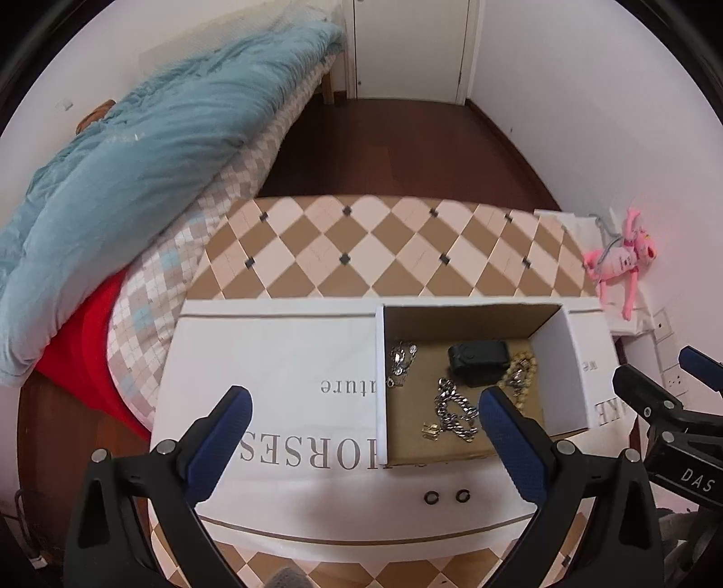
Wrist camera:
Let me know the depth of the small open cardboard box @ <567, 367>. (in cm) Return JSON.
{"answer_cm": 19.8}
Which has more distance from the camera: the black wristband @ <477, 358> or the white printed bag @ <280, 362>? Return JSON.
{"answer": "white printed bag"}
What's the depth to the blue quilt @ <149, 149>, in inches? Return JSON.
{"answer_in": 9.8}
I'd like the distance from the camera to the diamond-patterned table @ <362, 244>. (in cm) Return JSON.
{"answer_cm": 33.5}
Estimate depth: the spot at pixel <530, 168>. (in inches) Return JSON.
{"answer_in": 43.6}
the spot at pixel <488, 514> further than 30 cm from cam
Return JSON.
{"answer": false}
